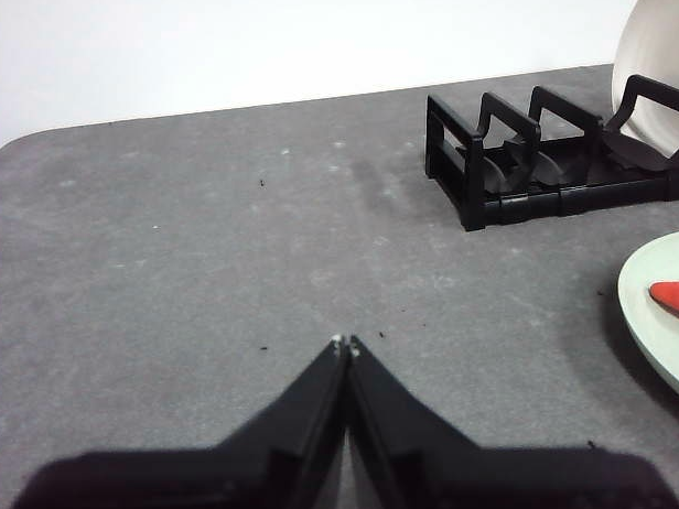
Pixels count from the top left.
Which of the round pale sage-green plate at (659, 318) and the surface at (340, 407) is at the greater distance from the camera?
the round pale sage-green plate at (659, 318)
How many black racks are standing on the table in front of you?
One
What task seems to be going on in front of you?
Possibly moving dishes or the item on one
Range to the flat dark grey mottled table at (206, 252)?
0.41 m
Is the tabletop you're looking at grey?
Yes, the tabletop is a mottled dark grey.
